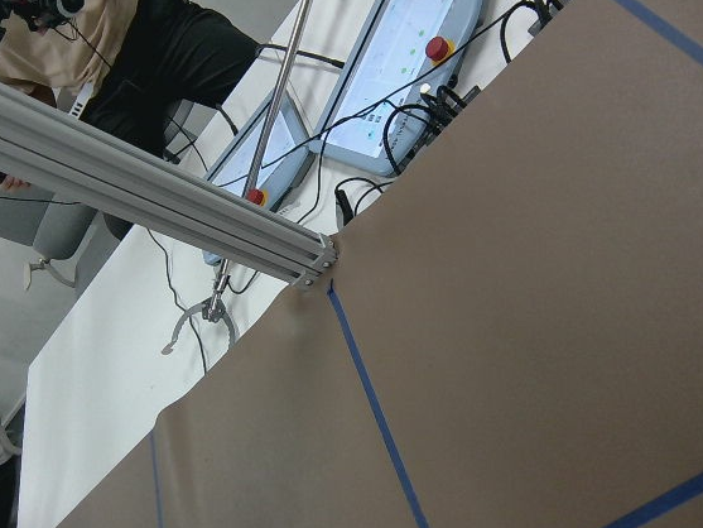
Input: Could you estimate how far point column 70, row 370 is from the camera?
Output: 1442 millimeters
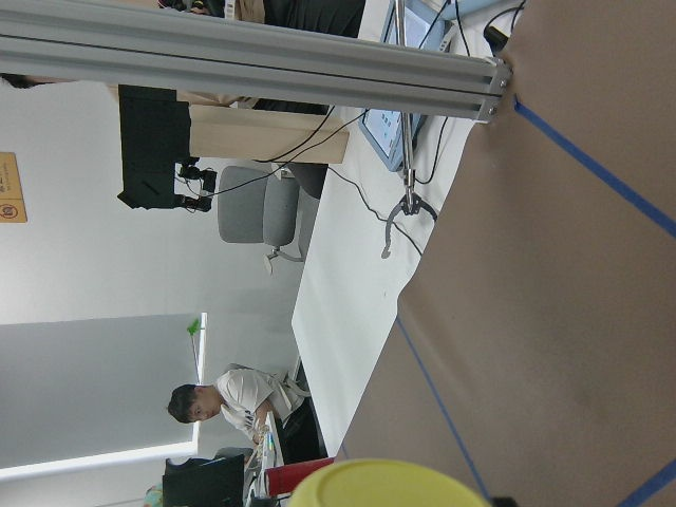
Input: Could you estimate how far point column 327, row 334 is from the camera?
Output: 1443 millimeters
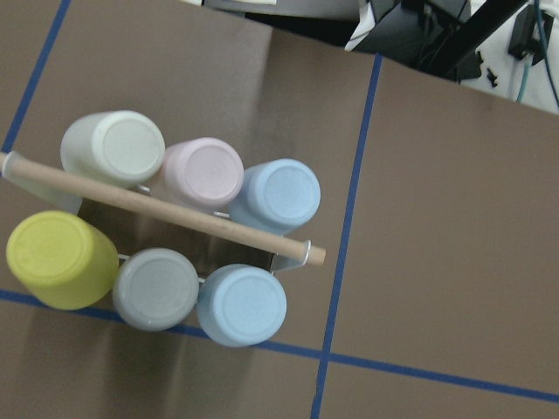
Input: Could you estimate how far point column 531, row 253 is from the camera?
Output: 542 millimeters
